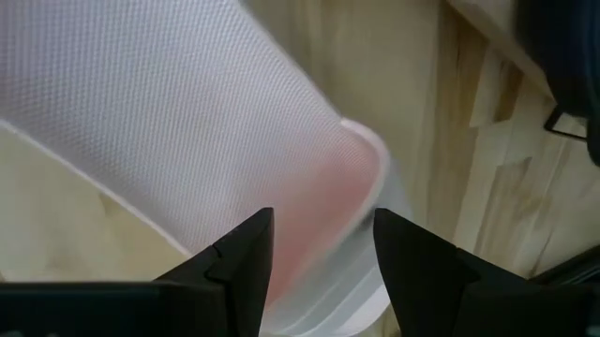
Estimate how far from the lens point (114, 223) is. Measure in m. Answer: 0.145 m
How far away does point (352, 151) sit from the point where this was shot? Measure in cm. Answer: 13.2 cm
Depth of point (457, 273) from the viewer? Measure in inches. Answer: 2.4 in
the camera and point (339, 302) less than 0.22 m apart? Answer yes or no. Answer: Yes
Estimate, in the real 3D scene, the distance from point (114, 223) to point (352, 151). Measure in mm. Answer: 118 mm
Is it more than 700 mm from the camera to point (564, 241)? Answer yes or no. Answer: No
